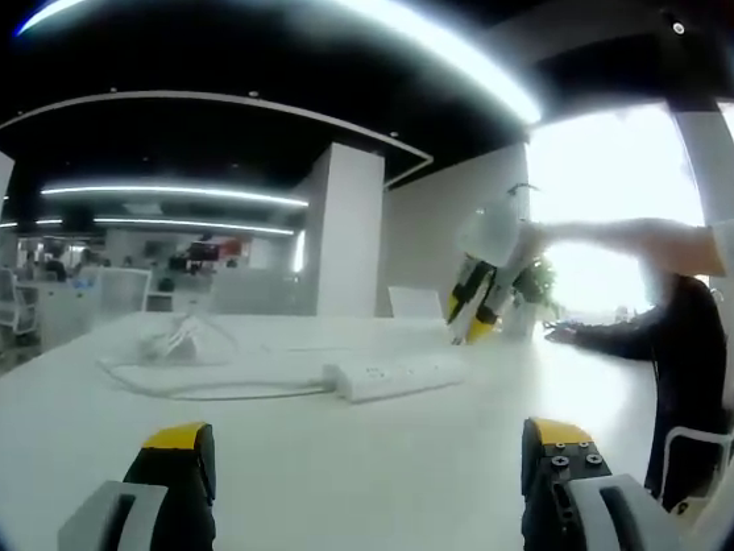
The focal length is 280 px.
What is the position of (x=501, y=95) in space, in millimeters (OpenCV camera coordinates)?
(1056, -1421, 1669)

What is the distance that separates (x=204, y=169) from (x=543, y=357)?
174.84 inches

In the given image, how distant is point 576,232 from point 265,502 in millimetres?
422

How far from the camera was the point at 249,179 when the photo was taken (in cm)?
387.2

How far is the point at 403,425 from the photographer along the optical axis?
23.1cm

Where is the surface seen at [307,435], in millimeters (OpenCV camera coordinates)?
(-48, 130, 198)

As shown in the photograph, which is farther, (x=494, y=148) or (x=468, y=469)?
(x=494, y=148)

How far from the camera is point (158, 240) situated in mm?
3460

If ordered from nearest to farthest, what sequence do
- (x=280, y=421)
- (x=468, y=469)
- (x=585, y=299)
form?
(x=468, y=469), (x=280, y=421), (x=585, y=299)

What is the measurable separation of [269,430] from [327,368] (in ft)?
0.475

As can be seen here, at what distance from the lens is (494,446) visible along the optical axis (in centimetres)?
19.0

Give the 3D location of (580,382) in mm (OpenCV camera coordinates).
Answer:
(354, 170, 334)

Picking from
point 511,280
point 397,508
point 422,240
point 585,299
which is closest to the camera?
point 397,508

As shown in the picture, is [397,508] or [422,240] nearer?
[397,508]

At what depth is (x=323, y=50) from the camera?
1702 millimetres

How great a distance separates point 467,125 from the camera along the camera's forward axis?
2238mm

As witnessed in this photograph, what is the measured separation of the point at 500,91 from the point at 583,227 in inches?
81.32

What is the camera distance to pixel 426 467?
0.539 feet

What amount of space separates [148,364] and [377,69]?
8.055ft

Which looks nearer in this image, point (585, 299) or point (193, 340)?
point (193, 340)

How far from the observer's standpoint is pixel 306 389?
0.974 feet

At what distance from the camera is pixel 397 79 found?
1937 mm

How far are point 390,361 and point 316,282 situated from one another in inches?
110.24
